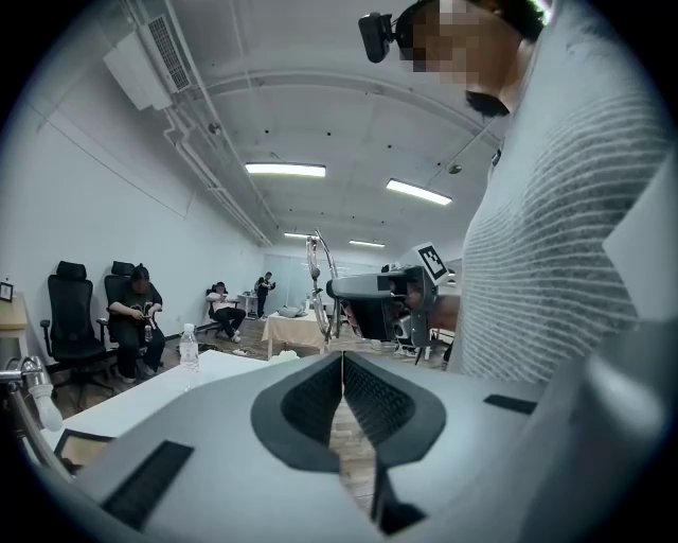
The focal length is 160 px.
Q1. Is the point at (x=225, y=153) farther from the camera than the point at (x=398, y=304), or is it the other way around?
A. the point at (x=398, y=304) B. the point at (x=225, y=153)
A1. B

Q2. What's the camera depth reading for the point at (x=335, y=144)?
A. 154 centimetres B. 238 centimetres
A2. B

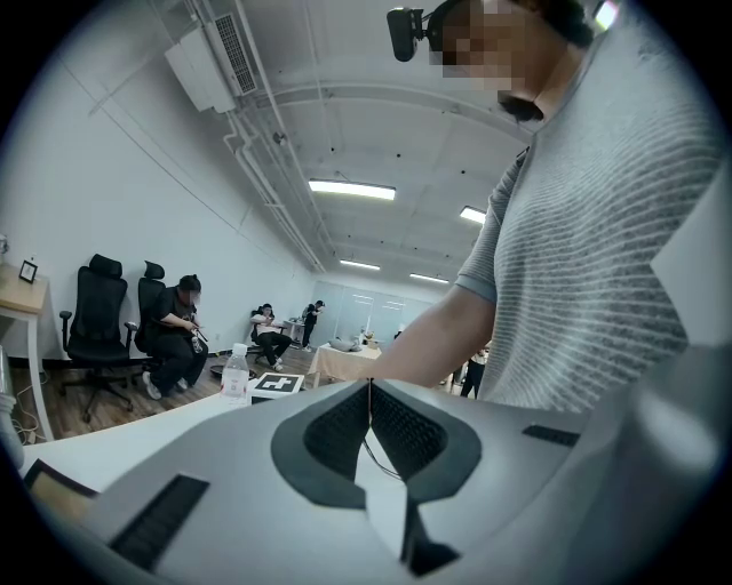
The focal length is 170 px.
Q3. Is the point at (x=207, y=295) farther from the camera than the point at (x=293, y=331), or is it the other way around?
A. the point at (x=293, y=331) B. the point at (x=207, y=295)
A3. A

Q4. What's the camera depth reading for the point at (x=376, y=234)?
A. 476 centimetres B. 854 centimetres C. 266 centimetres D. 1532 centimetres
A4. A

